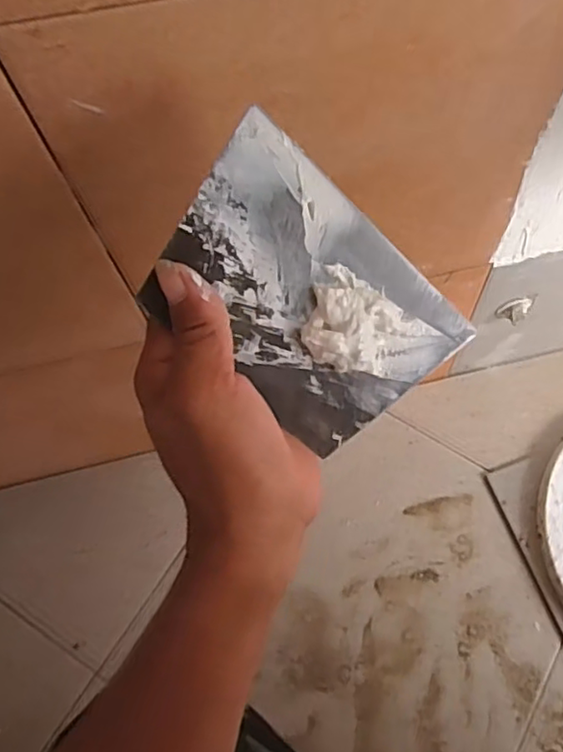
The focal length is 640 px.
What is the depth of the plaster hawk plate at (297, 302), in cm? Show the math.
Opposite edges: (213, 163), (424, 380)
Physical size: about 13.6 cm
Size in pixels = sqrt((424 - 213)^2 + (380 - 163)^2) = 303 px
Depth = focal length * physical size / size in pixels = 640 * 13.6 / 303 = 28.7 cm
